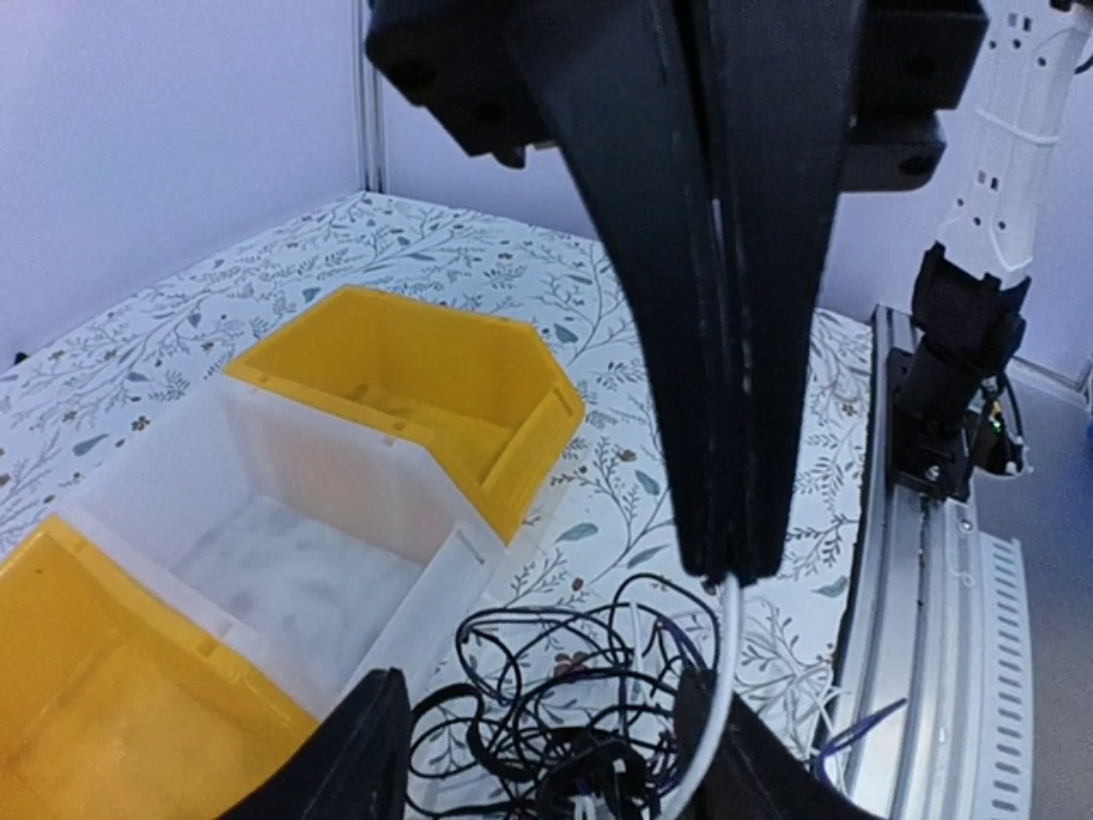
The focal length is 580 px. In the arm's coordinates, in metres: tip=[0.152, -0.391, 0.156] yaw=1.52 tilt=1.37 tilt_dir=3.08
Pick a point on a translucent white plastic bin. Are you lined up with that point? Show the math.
Translucent white plastic bin: pixel (309, 537)
Where the gripper would land if lowered vertically: below the picture
Offset right in the picture ~ -0.119 m
Offset up in the picture ~ 0.150 m
Picture right, in the arm's axes = (cos(yaw), sin(yaw)) = (cos(1.52), sin(1.52)) = (0.051, 0.999)
Picture up, in the arm's axes = (-sin(yaw), cos(yaw)) = (-0.999, 0.051)
Move = offset right * picture right + offset up * picture up = -0.119 * (0.051, 0.999) + 0.150 * (-0.999, 0.051) = (-0.156, -0.111) m
Goal = tip + move = (0.152, -0.391) + (-0.156, -0.111) = (-0.004, -0.502) m
Length of the move = sqrt((-0.156)**2 + (-0.111)**2) = 0.191 m
Lined up (within 0.02 m)? 0.191 >= 0.02, so no
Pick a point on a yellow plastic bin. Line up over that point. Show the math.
Yellow plastic bin: pixel (468, 385)
Where the gripper would land if lowered vertically: below the picture
Offset right in the picture ~ -0.040 m
Offset up in the picture ~ 0.263 m
Picture right, in the arm's axes = (cos(yaw), sin(yaw)) = (cos(1.52), sin(1.52)) = (0.051, 0.999)
Picture up, in the arm's axes = (-sin(yaw), cos(yaw)) = (-0.999, 0.051)
Move = offset right * picture right + offset up * picture up = -0.040 * (0.051, 0.999) + 0.263 * (-0.999, 0.051) = (-0.265, -0.027) m
Goal = tip + move = (0.152, -0.391) + (-0.265, -0.027) = (-0.113, -0.418) m
Length of the move = sqrt((-0.265)**2 + (-0.027)**2) = 0.266 m
Lined up before moving (within 0.02 m)? 0.266 >= 0.02, so no
